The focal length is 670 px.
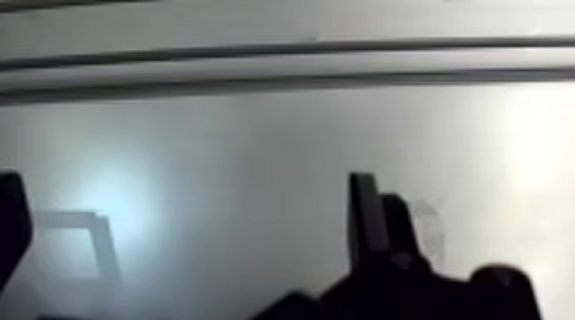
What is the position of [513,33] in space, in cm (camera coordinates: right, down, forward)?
(18.2, -10.0, 51.1)

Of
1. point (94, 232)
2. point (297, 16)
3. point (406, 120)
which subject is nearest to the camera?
point (297, 16)

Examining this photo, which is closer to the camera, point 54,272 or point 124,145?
point 124,145

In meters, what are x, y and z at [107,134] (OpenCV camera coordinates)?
(-0.148, -0.020, 0.537)

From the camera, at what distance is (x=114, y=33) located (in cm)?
50.5

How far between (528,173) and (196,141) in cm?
28.9

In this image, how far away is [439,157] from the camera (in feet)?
1.81

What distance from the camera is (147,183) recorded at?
0.56m

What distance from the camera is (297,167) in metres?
0.56

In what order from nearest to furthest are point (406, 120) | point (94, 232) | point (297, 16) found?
1. point (297, 16)
2. point (406, 120)
3. point (94, 232)

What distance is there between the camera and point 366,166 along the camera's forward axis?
556 millimetres

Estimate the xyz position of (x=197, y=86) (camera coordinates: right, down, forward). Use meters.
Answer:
(-0.071, -0.058, 0.527)

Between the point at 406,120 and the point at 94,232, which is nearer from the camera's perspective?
the point at 406,120

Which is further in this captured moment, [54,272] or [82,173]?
[54,272]

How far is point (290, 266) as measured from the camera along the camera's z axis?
603 millimetres

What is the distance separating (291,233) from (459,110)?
0.593ft

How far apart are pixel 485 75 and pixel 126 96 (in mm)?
291

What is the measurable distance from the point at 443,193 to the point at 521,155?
7.6 centimetres

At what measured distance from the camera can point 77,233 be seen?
583 millimetres

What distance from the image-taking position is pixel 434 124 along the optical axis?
0.54 meters

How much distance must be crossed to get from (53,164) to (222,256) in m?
0.17

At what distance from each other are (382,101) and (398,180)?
0.07 m

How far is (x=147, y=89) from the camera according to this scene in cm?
52.7
